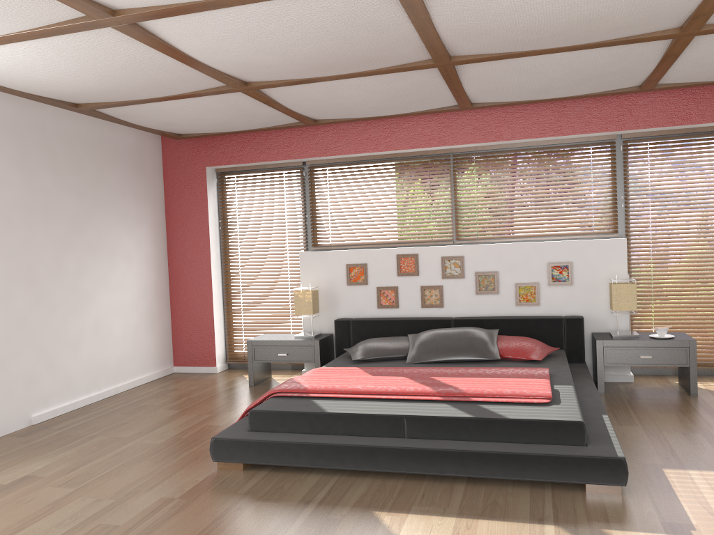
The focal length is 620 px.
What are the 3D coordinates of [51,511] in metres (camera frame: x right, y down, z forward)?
(-1.49, 1.20, 3.03)

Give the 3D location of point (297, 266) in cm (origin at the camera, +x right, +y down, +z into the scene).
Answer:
(-60, -1, 623)

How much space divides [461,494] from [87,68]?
3112 mm

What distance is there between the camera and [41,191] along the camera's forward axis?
4.80 metres

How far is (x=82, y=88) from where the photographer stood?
13.0 feet

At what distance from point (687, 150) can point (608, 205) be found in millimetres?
760

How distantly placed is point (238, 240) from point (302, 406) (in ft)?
10.3

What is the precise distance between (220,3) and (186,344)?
14.1 ft

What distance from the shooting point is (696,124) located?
5025 millimetres

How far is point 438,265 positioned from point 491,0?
9.69ft

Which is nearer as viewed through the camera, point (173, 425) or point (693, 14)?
point (693, 14)

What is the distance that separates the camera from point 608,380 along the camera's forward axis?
204 inches

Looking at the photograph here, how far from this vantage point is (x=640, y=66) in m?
4.15

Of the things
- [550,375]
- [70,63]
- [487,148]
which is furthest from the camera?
[487,148]

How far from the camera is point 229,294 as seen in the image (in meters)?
6.49

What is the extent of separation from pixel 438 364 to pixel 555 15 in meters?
2.60

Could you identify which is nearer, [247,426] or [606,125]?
[247,426]

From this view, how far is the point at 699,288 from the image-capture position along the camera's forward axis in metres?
5.24

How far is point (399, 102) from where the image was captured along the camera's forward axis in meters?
4.76

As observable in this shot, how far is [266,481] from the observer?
10.8ft

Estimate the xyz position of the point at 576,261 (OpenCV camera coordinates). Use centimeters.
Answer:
(185, -5, 523)

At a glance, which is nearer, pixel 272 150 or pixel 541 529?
pixel 541 529

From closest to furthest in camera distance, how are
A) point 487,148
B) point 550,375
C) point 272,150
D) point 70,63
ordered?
1. point 70,63
2. point 550,375
3. point 487,148
4. point 272,150
